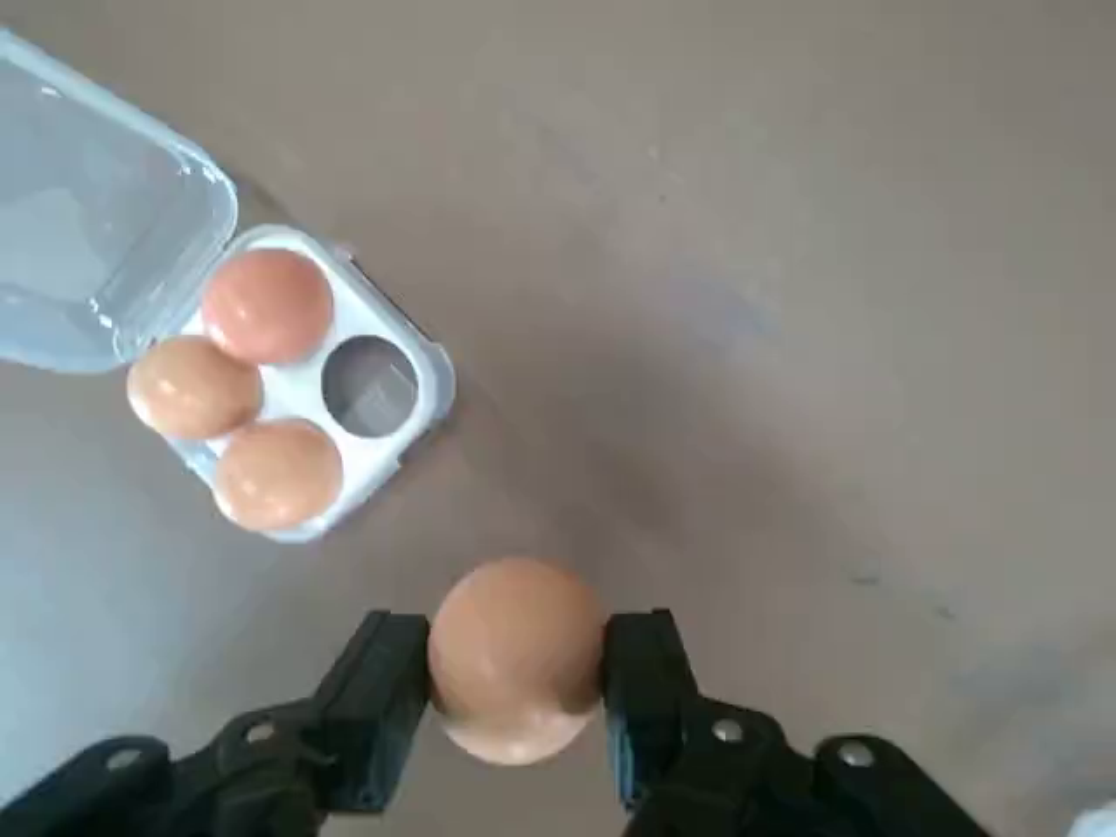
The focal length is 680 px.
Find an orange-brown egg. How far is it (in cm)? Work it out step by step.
Location: (192, 391)
Edges: (194, 337), (194, 438)
Apparent size = 438 - 337 = 101 px
Real size ≈ 3.9 cm
Depth = focal length * real size / apparent size = 680 * 3.9 / 101 = 26.3 cm
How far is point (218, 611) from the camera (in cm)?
32.4
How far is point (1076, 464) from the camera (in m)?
0.258
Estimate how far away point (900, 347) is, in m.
0.261
